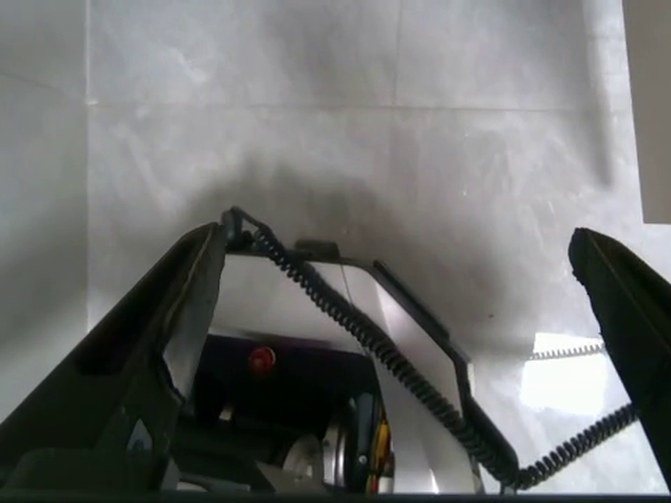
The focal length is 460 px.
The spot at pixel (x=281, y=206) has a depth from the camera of 0.757 meters.
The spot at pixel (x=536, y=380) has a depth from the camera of 0.667 meters.
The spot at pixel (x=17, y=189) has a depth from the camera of 0.739 meters.
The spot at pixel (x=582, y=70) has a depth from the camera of 0.619 meters.
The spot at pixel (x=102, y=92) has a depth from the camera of 0.837 meters.
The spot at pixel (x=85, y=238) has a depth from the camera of 0.865 meters.
